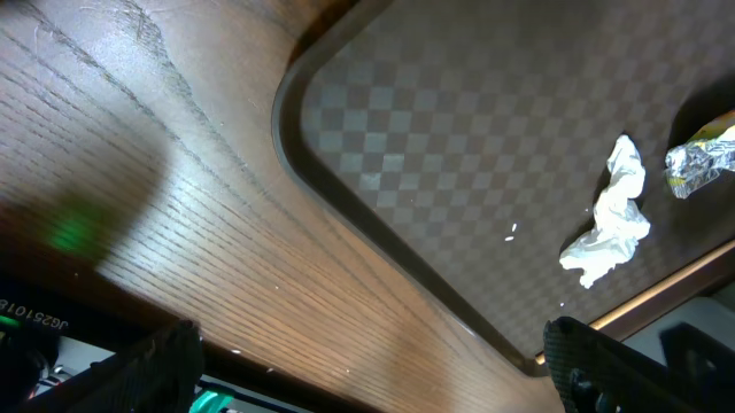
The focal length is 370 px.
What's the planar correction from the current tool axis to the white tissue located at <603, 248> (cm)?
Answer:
Right 18.3 cm and down 8.4 cm.
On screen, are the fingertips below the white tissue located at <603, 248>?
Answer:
Yes.
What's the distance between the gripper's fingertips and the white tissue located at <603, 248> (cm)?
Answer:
About 26.7 cm.
